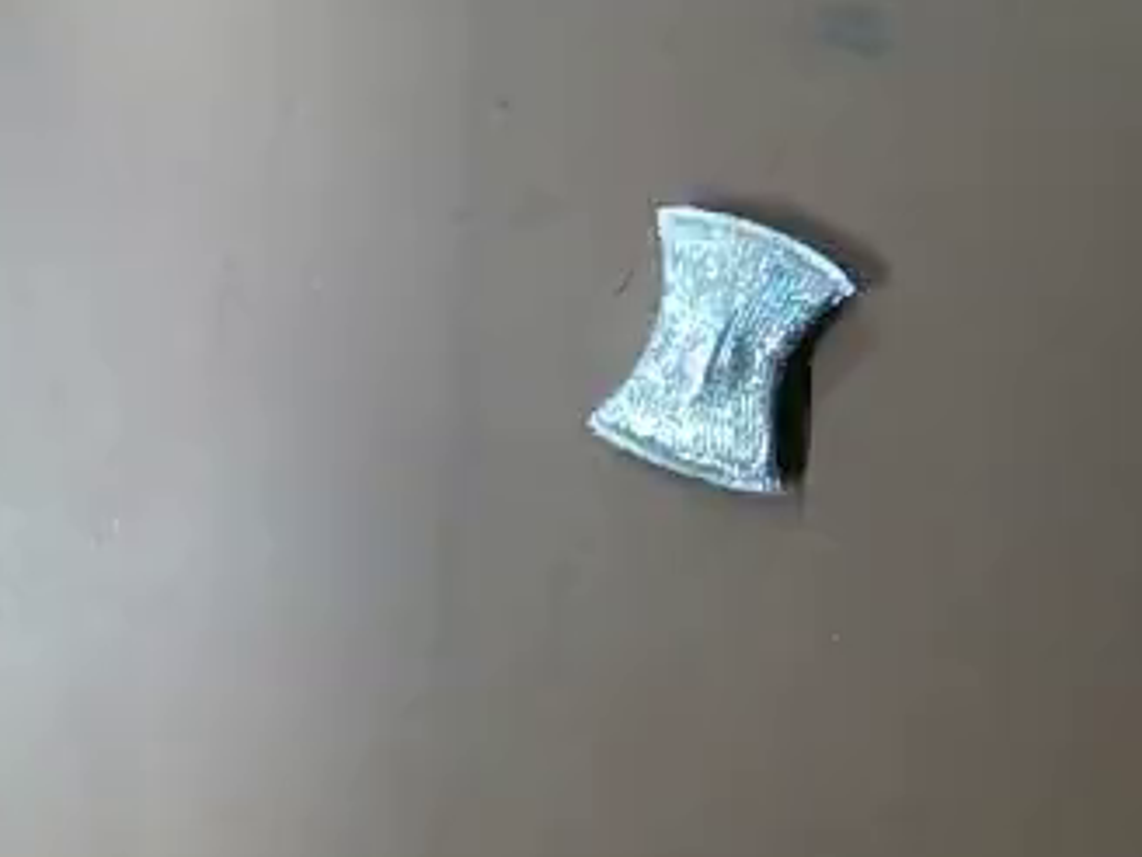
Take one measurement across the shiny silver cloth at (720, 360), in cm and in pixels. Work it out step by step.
Real size: about 11.8 cm
Edge pixels: (684, 470), (764, 229)
Apparent size = sqrt((764 - 684)^2 + (470 - 229)^2) = 254 px
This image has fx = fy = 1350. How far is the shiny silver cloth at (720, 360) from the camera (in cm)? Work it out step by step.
Depth = focal length * real size / apparent size = 1350 * 11.8 / 254 = 62.7 cm
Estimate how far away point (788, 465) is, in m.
0.641
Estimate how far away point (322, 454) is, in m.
0.665
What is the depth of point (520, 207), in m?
0.636
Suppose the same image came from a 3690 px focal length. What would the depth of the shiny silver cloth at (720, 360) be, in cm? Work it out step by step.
Depth = focal length * real size / apparent size = 3690 * 11.8 / 254 = 171.4 cm
